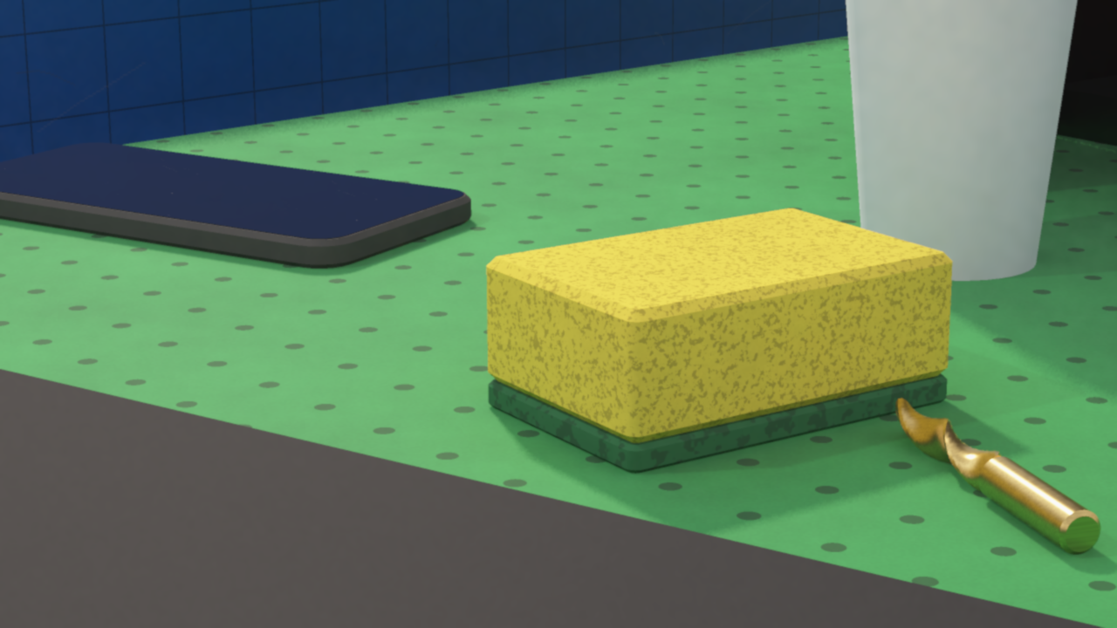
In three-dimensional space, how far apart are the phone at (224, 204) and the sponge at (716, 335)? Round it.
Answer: 24 cm
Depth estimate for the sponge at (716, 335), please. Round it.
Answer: 45 cm
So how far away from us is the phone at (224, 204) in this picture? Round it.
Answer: 65 cm
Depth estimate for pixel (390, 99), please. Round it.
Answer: 98 cm
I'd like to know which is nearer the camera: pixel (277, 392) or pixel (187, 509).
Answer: Pixel (187, 509)
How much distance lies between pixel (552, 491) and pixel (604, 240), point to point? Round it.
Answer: 8 cm
